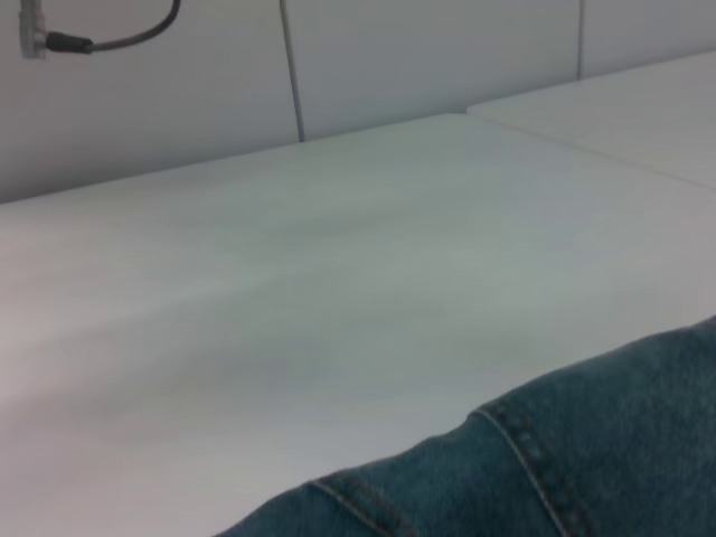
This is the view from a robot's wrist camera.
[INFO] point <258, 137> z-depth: 763 millimeters
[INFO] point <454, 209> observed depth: 535 millimeters
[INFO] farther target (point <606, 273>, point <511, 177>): Point <511, 177>
